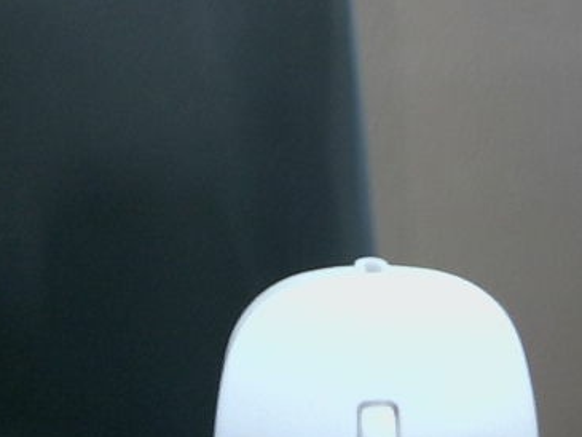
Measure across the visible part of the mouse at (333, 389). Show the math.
True span ≈ 5.3 cm
Edges: (220, 389), (531, 389)
Span in the image = 531 - 220 = 311 px
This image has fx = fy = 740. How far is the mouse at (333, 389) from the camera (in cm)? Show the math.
Distance = focal length × true span / span in the image = 740 × 5.3 / 311 = 12.6 cm
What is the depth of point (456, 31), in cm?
27.1
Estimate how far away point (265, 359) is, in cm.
12.5
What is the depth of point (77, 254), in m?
0.214
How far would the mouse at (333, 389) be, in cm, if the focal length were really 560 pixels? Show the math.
Distance = focal length × true span / span in the image = 560 × 5.3 / 311 = 9.5 cm
